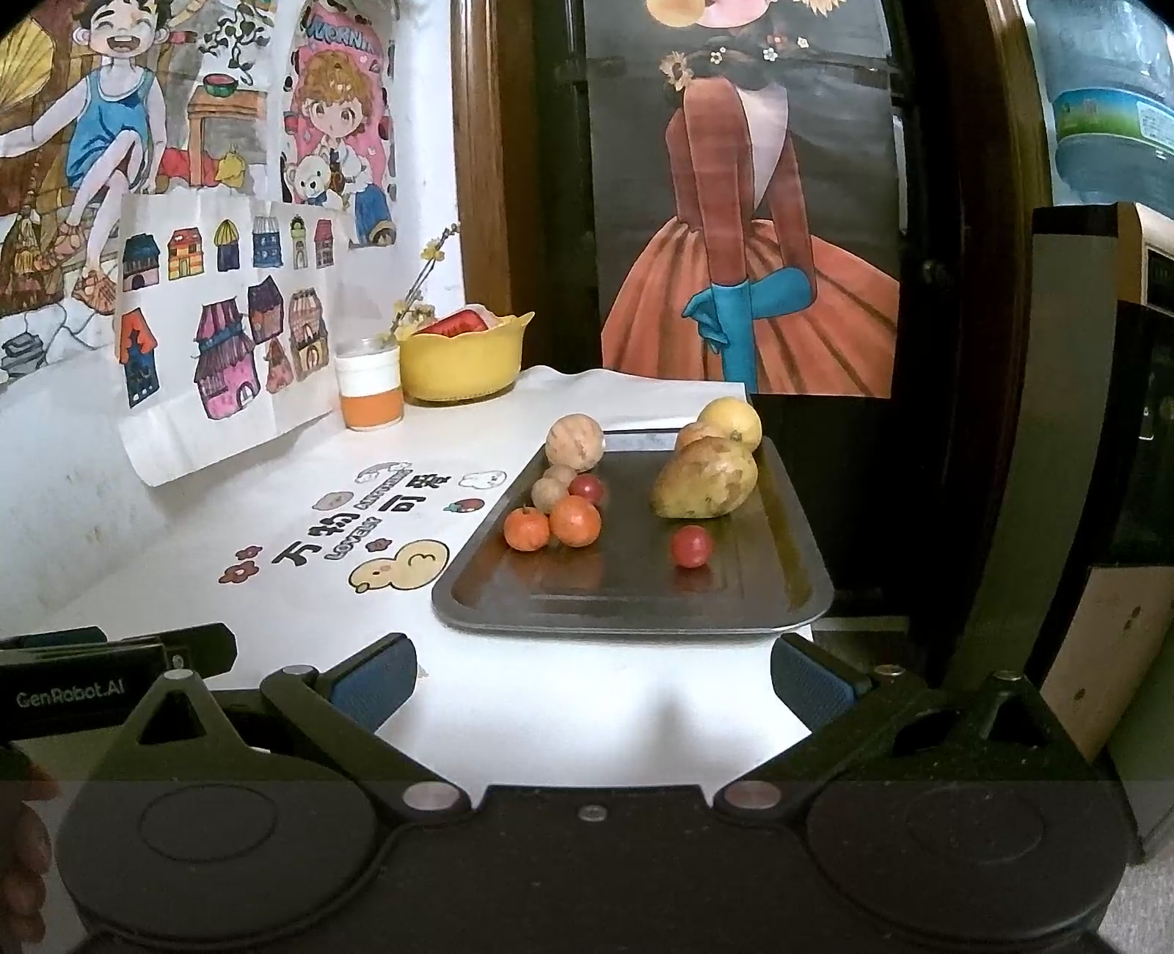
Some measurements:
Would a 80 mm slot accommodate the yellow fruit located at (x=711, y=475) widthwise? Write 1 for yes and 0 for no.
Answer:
1
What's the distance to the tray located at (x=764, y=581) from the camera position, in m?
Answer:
0.286
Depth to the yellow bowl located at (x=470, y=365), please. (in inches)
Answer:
26.3
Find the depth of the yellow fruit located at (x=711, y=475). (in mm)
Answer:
340
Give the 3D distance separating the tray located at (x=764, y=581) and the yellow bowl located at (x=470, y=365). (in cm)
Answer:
50.5
